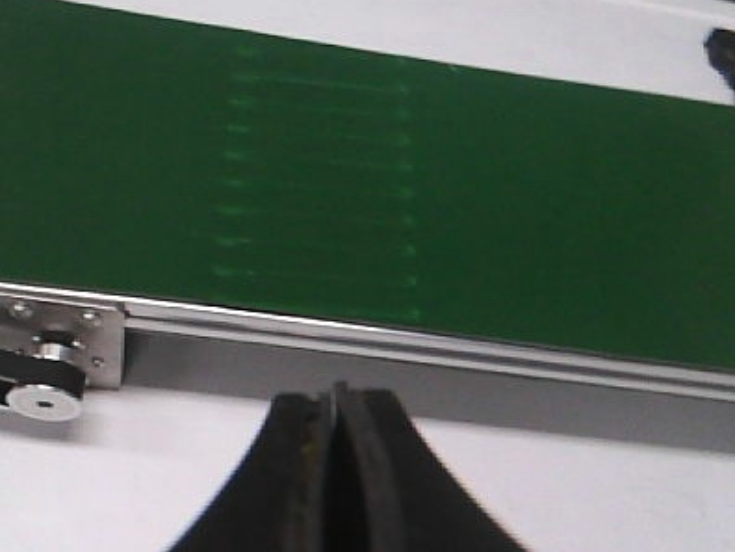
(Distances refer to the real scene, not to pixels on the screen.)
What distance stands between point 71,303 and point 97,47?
0.422 ft

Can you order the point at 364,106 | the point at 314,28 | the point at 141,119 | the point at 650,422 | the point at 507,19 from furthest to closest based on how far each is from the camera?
the point at 507,19 > the point at 314,28 > the point at 650,422 > the point at 364,106 > the point at 141,119

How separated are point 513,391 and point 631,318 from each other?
75mm

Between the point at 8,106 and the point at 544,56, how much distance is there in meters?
0.321

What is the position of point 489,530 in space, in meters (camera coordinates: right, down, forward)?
(0.011, 0.023, 0.085)

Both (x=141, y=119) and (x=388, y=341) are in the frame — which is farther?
(x=141, y=119)

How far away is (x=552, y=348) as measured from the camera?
35.7 cm

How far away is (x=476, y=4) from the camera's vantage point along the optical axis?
56.4 centimetres

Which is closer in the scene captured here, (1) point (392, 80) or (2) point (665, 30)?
(1) point (392, 80)

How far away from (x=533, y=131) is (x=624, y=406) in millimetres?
135

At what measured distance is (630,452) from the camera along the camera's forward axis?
0.420 metres

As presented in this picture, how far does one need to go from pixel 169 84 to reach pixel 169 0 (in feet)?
0.480

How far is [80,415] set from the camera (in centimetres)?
37.5

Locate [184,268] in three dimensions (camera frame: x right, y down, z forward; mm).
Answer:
(-69, -3, 341)

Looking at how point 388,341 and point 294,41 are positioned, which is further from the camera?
point 294,41

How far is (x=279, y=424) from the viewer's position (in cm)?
11.2

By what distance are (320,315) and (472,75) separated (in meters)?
0.155

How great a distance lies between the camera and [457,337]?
1.156 ft

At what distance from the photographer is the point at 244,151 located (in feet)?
1.238

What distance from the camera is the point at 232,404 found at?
392mm

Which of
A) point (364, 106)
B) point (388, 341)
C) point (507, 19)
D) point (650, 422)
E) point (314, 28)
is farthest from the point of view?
point (507, 19)

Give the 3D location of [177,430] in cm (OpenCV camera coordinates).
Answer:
(-8.0, 6.4, 38.0)

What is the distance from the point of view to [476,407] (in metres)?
0.416
